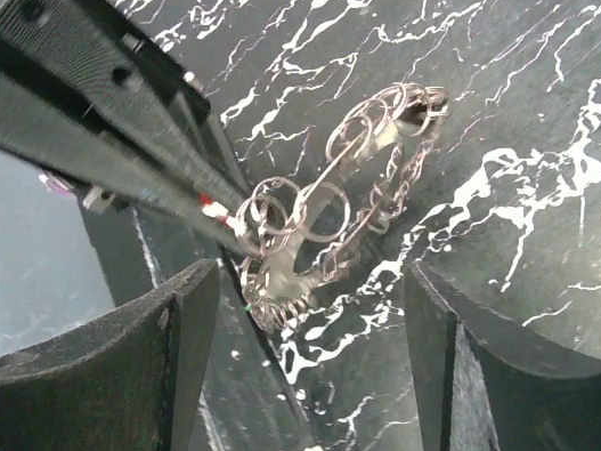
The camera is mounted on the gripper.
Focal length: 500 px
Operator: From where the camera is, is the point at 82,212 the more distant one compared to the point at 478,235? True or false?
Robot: True
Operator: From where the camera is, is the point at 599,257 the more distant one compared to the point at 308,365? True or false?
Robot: False
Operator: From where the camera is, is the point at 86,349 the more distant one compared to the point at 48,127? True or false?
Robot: False
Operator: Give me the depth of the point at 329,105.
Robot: 38.9 cm
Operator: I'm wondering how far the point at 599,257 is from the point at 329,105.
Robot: 22.1 cm
